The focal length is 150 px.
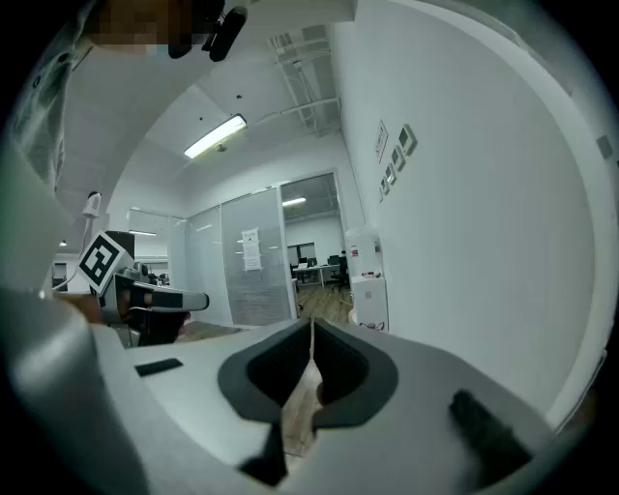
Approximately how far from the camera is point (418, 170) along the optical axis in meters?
0.420

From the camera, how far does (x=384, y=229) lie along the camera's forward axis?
101.5 centimetres

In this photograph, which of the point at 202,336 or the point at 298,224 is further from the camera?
the point at 298,224

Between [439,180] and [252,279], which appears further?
[252,279]

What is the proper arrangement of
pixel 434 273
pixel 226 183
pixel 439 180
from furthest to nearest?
1. pixel 226 183
2. pixel 434 273
3. pixel 439 180

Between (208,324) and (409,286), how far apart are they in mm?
3589

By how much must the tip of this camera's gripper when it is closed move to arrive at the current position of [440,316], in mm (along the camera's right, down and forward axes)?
(450, 188, 283)

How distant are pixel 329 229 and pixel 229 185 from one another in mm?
3197

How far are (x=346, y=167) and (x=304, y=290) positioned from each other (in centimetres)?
413.7

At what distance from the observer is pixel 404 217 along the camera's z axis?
2.072 ft

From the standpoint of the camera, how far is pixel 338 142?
2077mm

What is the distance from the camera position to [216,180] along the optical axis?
261.4cm

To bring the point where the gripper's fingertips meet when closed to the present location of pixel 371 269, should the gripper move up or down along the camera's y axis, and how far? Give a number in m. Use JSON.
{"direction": "down", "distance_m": 0.134}

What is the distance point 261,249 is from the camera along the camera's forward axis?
7.492 feet

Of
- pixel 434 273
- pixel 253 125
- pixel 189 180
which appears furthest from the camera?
pixel 189 180

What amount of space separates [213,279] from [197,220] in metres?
1.370

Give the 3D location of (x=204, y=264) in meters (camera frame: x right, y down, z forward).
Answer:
(-2.252, 0.333, 2.575)

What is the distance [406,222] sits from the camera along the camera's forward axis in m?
0.625

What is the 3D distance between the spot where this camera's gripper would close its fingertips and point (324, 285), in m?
5.131

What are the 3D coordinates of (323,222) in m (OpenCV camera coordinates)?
(0.307, -0.845, 4.790)

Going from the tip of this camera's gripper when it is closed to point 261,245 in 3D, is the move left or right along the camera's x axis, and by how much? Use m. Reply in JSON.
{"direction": "left", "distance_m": 0.848}

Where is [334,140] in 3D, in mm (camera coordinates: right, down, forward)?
(330, -1793, 2095)

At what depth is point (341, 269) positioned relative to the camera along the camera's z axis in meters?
4.499

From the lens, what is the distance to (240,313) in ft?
7.659

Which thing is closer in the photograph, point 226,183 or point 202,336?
point 202,336

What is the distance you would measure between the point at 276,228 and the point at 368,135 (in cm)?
178.4

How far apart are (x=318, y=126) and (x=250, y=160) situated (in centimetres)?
140.7
